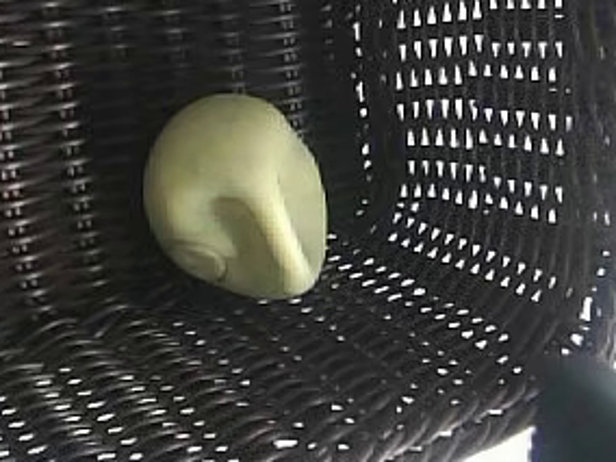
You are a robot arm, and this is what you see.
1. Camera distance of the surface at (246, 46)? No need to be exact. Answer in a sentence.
That's 14 inches.
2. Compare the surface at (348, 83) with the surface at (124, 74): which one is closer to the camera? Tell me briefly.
The surface at (124, 74), I think.
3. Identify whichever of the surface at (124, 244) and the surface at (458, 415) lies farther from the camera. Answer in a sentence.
The surface at (124, 244) is farther.
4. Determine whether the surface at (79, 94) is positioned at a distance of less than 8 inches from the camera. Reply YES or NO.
NO
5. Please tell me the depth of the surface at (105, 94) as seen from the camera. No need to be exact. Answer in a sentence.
It's about 13 inches away.
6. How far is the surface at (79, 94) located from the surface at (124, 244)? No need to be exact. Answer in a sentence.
The distance is about 2 inches.
